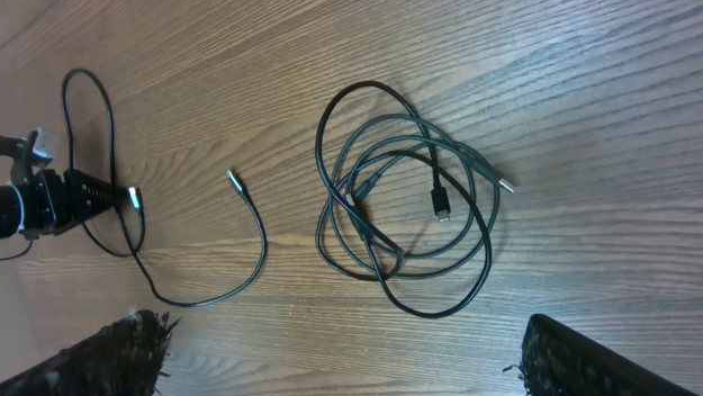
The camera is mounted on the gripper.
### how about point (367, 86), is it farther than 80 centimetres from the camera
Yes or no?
No.

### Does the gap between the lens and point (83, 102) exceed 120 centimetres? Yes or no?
No.

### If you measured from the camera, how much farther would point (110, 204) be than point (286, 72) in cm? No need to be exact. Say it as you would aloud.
Fifteen centimetres.

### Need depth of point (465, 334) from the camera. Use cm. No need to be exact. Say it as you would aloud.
Thirty-three centimetres.

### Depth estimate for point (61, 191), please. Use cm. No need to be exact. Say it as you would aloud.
Forty-four centimetres.

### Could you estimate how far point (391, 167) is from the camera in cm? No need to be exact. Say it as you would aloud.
Thirty-three centimetres.

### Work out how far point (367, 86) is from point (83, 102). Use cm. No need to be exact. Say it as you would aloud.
Forty-six centimetres.

